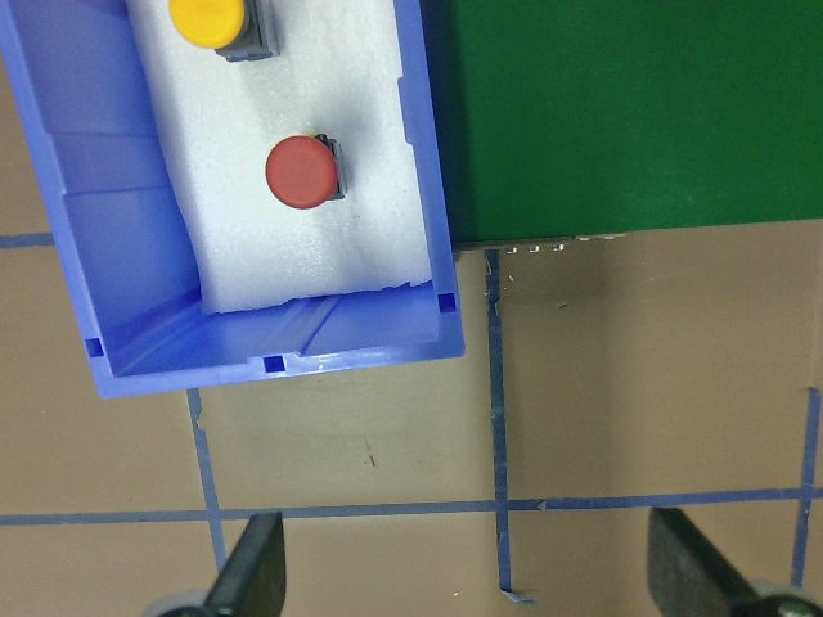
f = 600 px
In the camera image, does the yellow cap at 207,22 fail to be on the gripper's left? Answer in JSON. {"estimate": "no"}
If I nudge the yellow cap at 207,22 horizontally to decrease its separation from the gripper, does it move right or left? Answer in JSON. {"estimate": "right"}
